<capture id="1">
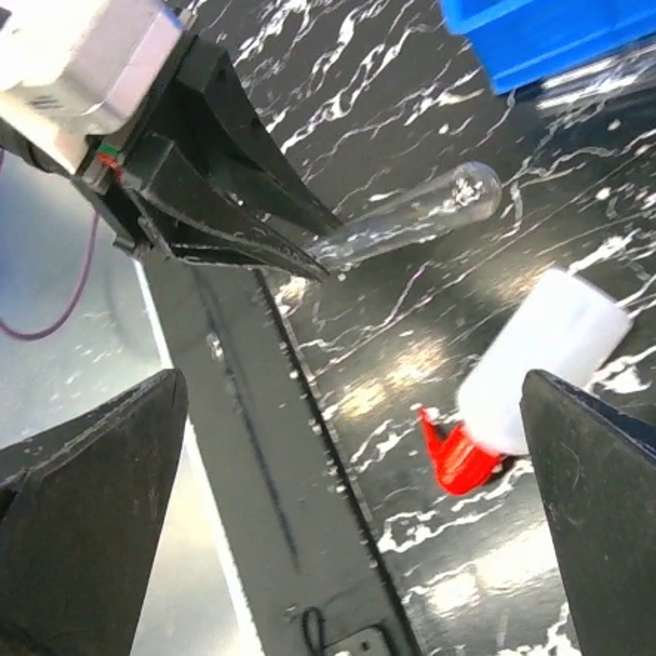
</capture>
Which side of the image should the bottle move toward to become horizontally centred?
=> Left
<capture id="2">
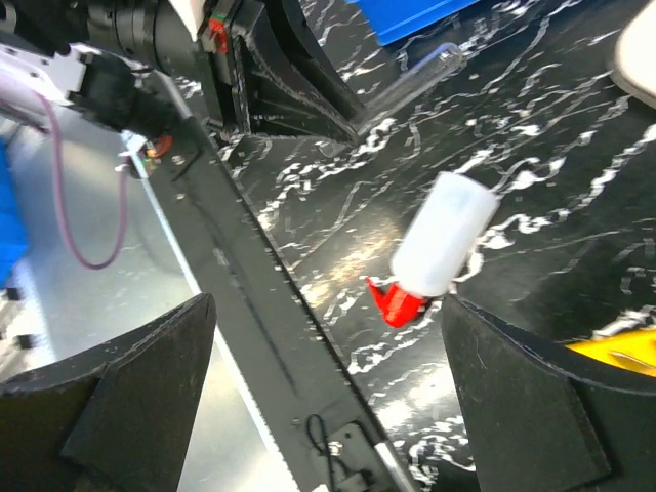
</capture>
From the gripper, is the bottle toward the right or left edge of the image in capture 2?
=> Right
